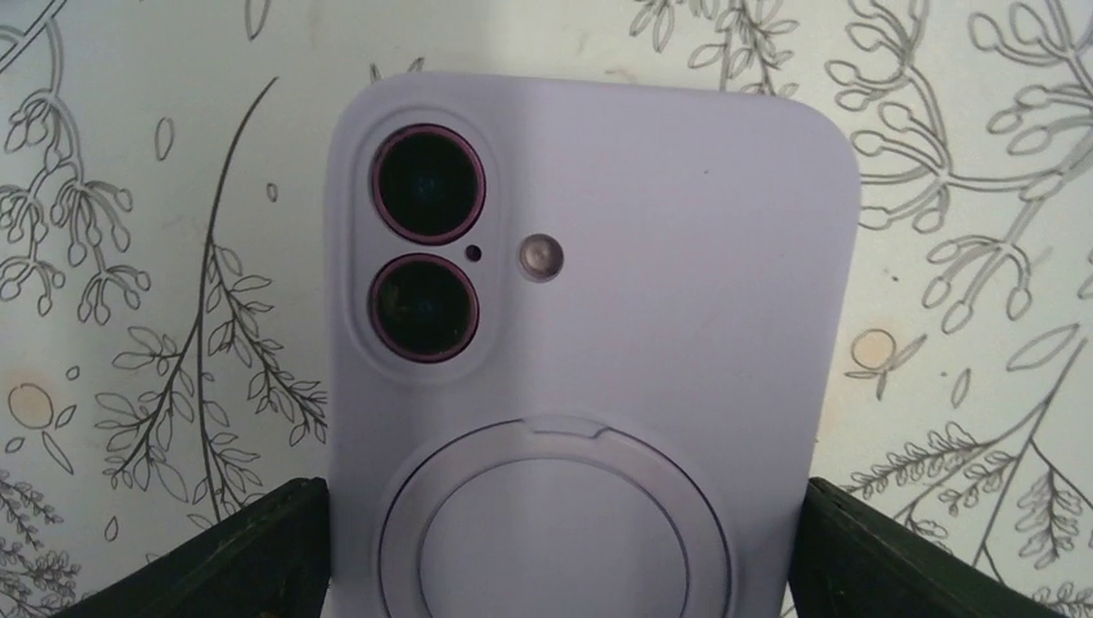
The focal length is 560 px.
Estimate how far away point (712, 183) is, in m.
0.074
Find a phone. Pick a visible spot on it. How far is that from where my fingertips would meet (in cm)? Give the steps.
Where the fingertips would meet: at (559, 509), depth ≈ 9.5 cm
Phone: at (589, 232), depth ≈ 7.6 cm
Ahead = object depth - fingertip depth = 7.6 - 9.5 = -1.9 cm
Right of the fingertips ≈ 0.4 cm
Down from the fingertips ≈ -4.5 cm
Distance = √(ahead² + right² + down²) = √((-1.9)² + 0.4² + (-4.5)²) = 4.9 cm
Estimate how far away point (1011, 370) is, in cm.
8.9
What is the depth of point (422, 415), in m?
0.081
